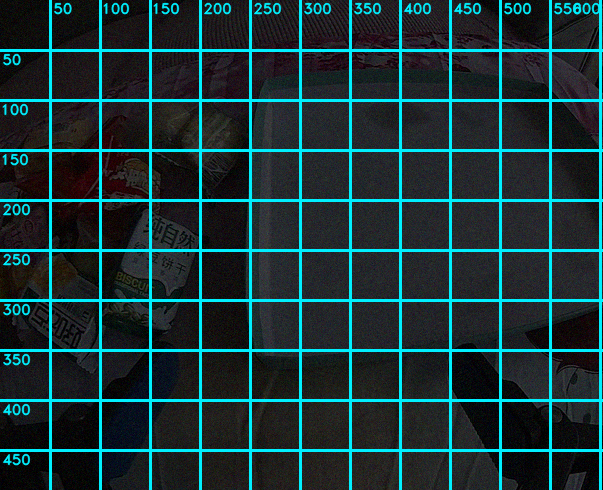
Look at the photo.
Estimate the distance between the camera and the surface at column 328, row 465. 5.2 inches
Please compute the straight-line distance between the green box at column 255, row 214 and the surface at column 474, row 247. 5.5 inches
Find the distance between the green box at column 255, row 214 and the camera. 7.6 inches
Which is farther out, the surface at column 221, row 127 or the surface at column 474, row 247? The surface at column 221, row 127
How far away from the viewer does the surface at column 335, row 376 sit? 6.2 inches
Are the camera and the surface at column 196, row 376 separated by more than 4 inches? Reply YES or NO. YES
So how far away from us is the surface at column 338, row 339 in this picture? 6.7 inches
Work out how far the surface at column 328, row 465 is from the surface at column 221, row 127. 9.0 inches
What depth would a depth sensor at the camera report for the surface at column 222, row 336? 7.0 inches
